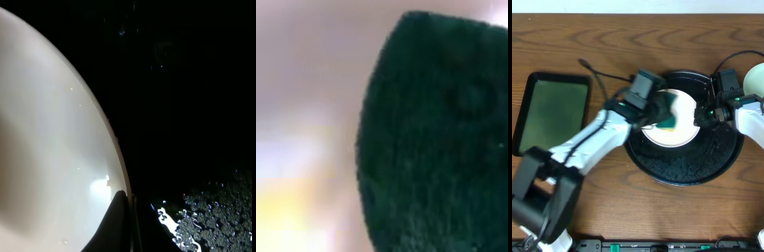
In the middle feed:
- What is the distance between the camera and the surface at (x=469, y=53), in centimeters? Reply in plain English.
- The distance from the camera to the surface at (x=469, y=53) is 8.7 cm.
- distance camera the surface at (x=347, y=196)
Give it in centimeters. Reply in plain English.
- From where the picture was taken, the surface at (x=347, y=196) is about 15.7 cm away.
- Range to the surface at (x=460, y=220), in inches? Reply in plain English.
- The surface at (x=460, y=220) appears at a camera distance of 3.3 in.
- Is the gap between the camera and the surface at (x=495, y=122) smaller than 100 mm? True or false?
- true
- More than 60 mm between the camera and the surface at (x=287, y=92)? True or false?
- true
